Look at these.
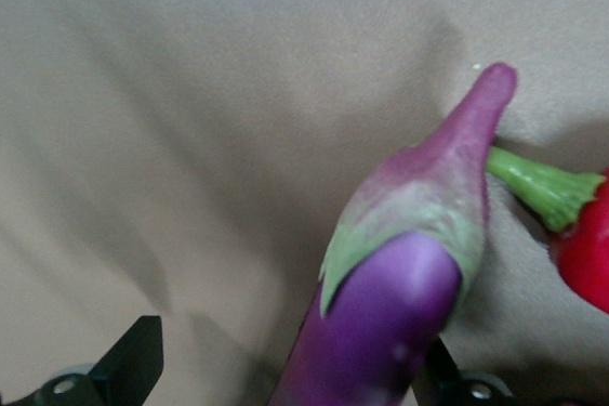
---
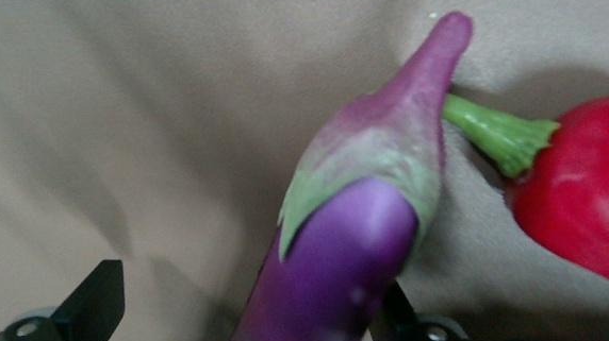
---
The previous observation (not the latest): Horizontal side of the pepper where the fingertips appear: left
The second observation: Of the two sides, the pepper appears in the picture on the right.
